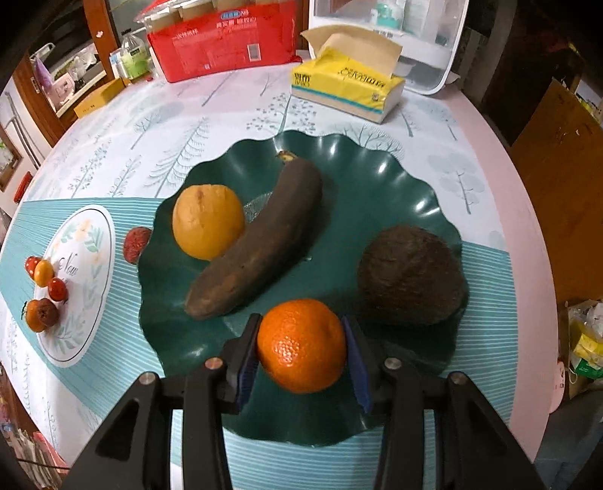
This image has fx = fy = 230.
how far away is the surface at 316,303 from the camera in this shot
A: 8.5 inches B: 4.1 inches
B
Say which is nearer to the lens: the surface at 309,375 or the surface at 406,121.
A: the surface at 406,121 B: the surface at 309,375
B
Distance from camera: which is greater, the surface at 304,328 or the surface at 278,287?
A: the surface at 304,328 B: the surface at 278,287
B
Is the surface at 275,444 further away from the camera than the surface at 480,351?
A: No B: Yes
A
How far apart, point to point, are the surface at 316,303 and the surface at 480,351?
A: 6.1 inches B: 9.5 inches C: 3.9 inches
A
